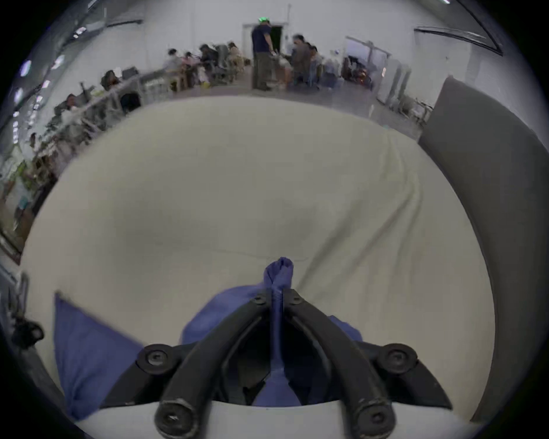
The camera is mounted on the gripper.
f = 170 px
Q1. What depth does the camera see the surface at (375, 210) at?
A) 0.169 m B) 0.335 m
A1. B) 0.335 m

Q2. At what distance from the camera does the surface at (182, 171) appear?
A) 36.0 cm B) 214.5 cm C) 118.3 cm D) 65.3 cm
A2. A) 36.0 cm

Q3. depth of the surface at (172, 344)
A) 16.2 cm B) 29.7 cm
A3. A) 16.2 cm

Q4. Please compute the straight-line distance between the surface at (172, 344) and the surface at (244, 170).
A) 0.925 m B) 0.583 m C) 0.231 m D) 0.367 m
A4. D) 0.367 m

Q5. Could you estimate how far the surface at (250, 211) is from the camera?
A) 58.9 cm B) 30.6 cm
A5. B) 30.6 cm

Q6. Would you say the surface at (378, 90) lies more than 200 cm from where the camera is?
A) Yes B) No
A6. A) Yes

